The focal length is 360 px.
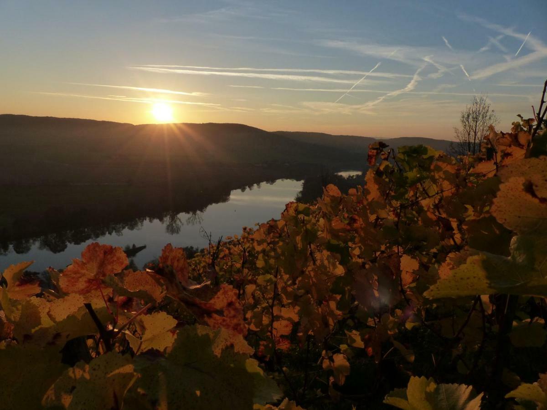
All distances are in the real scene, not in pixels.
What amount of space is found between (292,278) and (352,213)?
1.66 feet

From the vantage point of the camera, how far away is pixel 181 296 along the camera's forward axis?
1.88 ft

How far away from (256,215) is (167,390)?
4472 cm

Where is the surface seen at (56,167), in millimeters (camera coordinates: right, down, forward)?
(-42610, -7303, 70250)

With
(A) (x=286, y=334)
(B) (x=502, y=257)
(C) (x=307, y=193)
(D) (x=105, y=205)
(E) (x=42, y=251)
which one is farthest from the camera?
(D) (x=105, y=205)

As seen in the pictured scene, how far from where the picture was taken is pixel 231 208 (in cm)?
4912

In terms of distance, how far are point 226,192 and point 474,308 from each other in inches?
2321

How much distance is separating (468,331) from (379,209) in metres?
0.75

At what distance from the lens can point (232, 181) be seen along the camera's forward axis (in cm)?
6988

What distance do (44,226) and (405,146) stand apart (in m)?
43.1

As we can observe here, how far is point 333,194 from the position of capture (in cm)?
207

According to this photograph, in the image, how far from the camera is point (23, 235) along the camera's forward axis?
114ft

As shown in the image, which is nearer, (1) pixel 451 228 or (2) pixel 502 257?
(2) pixel 502 257

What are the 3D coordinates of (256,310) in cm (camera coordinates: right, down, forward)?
(-12, 77, 262)

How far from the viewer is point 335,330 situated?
2.90 metres

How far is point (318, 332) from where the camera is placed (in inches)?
75.7

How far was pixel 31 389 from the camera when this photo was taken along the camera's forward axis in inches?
19.3

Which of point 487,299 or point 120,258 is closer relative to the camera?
point 120,258

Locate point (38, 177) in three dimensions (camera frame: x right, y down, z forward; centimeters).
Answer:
(-4135, -486, 6300)

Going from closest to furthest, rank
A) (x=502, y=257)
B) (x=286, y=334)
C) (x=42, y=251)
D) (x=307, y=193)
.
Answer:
(x=502, y=257) < (x=286, y=334) < (x=42, y=251) < (x=307, y=193)

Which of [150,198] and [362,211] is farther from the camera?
[150,198]

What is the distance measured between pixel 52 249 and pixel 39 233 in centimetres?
653

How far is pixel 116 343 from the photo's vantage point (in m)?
0.77
